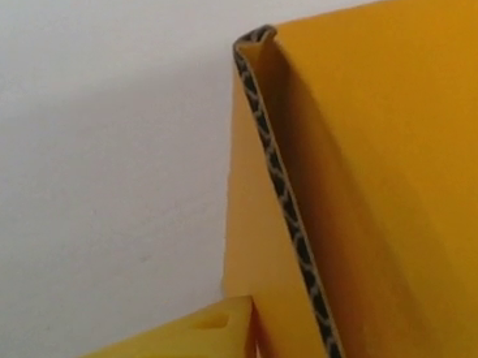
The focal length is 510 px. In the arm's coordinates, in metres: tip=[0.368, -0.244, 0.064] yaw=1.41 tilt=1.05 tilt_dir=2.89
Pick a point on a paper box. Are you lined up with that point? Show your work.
Paper box: at (463, 172)
Spot straight below the gripper: (285, 323)
Error right in the picture ≈ 0.019 m
Error up in the picture ≈ 0.011 m
Picture right, in the arm's axes = (cos(yaw), sin(yaw)) = (cos(1.41), sin(1.41)) = (0.160, 0.987)
Picture up, in the arm's axes = (-sin(yaw), cos(yaw)) = (-0.987, 0.160)
Move = error right × picture right + error up × picture up = 0.019 × (0.160, 0.987) + 0.011 × (-0.987, 0.160) = (-0.008, 0.021) m
Target = tip + move = (0.368, -0.244) + (-0.008, 0.021) = (0.360, -0.223) m
Distance to move = √((-0.008)² + 0.021²) = 0.022 m
Lined up (within 0.02 m)? 0.022 ≥ 0.02, so no
